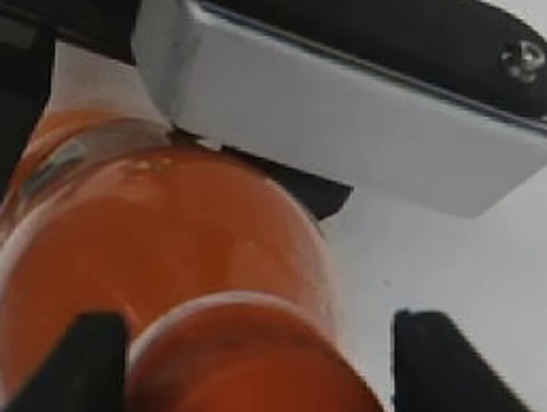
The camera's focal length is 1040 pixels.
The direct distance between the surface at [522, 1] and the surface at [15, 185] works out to 218 mm.
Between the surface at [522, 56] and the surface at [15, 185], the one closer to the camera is the surface at [522, 56].
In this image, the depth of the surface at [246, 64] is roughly 156 mm.
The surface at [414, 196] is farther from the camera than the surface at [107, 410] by 78 mm.
